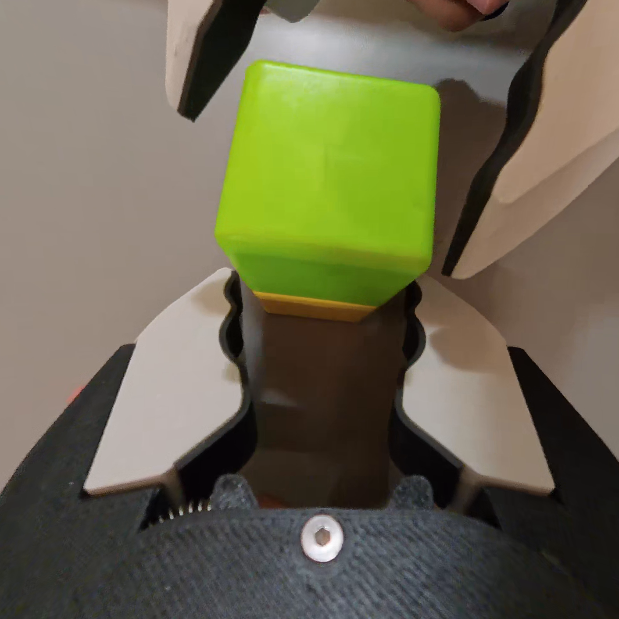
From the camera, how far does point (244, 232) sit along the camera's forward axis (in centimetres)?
6.5

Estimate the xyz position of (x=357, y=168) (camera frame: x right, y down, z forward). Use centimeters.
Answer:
(1.0, -2.7, 6.7)

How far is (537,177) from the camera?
6.3 cm

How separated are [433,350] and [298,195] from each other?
0.165 ft

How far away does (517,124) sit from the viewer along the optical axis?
0.065 meters

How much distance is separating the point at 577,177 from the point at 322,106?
5.1cm

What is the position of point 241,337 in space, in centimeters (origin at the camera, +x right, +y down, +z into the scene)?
(-2.1, 0.8, 11.2)

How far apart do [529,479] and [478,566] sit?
0.068 feet

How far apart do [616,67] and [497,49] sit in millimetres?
153

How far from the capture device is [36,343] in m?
0.144

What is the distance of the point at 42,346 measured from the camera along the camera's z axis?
5.67 inches

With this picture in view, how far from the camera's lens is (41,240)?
0.495ft

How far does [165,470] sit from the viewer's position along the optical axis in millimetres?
65

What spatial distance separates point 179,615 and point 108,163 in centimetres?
16.6

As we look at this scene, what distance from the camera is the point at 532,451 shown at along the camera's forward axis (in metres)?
0.064

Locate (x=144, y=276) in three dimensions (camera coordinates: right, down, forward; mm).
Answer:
(-67, -14, 149)

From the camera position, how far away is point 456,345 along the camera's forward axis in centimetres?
8.8
